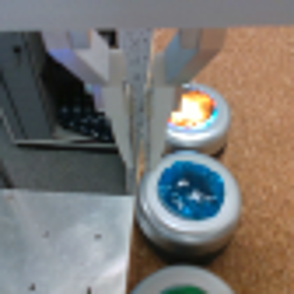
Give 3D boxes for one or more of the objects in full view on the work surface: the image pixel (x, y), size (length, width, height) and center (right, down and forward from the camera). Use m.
round silver tin: [162, 229], [0.064, 0.062, 0.043], [0.027, 0.042, 0.243] m
round silver tin: [208, 138], [0.061, 0.042, 0.041], [0.042, -0.013, 0.289] m

